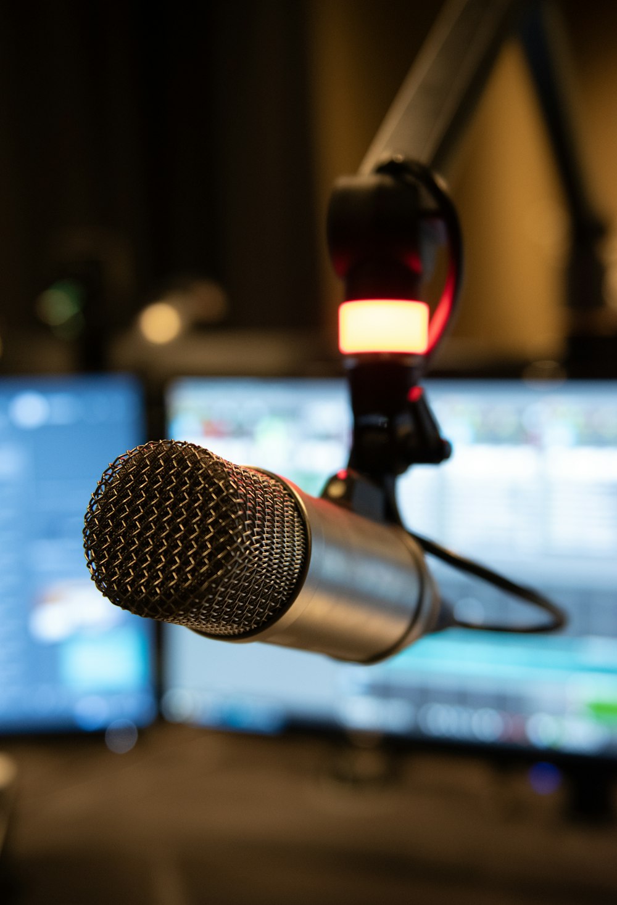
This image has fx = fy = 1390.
What would you say the width of the microphone is? -> 6.0 centimetres
How far from the camera would you say the black cable @ (498, 584) is? -> 58.6 centimetres
Compute the real length of the red glowing indicator. -> 3.5 centimetres
Which object has the greater depth, the microphone or the red glowing indicator? -> The red glowing indicator
